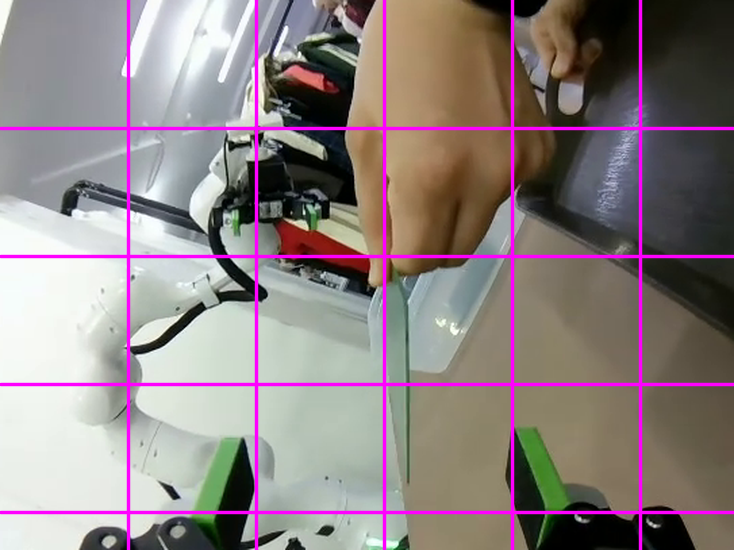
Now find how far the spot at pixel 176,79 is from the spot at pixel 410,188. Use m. 4.18 metres
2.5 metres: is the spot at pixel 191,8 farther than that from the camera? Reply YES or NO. YES
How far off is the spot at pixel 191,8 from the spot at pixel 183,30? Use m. 0.19 metres
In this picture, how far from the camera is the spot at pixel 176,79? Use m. 3.72 metres
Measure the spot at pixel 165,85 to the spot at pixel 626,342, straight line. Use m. 4.05 metres
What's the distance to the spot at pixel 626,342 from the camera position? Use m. 0.35 metres
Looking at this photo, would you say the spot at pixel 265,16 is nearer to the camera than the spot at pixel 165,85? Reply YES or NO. NO
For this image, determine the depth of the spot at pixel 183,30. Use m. 3.41 metres
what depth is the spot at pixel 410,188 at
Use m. 0.23 metres
